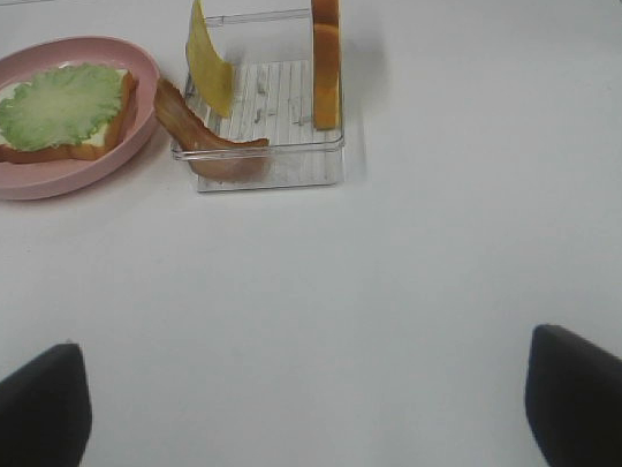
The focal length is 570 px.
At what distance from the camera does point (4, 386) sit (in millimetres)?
97

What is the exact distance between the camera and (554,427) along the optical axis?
0.365ft

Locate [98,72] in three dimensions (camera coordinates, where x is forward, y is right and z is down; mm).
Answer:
(540, -200, -152)

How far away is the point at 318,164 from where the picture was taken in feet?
1.466

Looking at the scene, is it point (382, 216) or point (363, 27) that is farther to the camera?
point (363, 27)

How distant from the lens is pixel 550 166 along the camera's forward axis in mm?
455

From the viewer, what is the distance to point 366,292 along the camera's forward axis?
39.9 centimetres

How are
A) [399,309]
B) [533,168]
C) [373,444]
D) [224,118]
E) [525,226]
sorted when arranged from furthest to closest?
[224,118] → [533,168] → [525,226] → [399,309] → [373,444]

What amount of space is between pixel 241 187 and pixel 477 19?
311 millimetres

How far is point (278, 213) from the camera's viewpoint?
0.451 m

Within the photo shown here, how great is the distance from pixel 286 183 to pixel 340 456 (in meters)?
0.215

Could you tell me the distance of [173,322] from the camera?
0.398m

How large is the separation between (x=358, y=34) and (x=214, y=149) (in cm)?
24.0

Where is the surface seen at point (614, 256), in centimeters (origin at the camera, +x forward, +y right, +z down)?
(40.0, 20.6, 1.6)

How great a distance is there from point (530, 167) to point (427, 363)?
190mm

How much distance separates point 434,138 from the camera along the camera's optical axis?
487mm

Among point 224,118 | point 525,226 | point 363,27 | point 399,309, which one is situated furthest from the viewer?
point 363,27

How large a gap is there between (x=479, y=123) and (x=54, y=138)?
0.362 m

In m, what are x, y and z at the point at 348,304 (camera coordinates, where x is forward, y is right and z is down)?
(0.394, 0.025, 0.049)

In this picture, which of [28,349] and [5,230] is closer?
[28,349]

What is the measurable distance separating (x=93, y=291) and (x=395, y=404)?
22.9cm

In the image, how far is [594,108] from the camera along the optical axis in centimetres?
49.1

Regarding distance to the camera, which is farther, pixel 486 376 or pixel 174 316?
pixel 174 316
